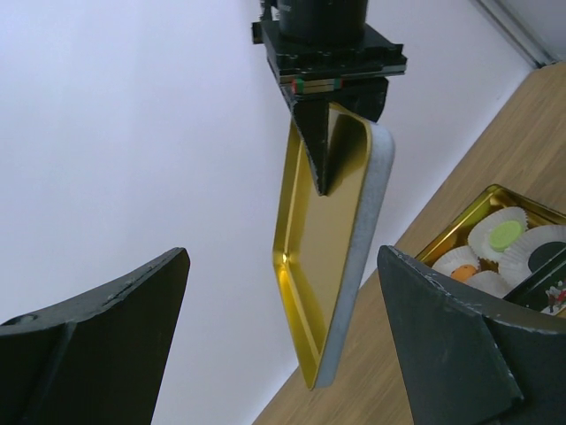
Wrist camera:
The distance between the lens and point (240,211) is 680 mm.
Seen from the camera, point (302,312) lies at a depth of 298 mm.
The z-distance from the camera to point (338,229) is 241 mm.
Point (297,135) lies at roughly 319 mm from the camera.
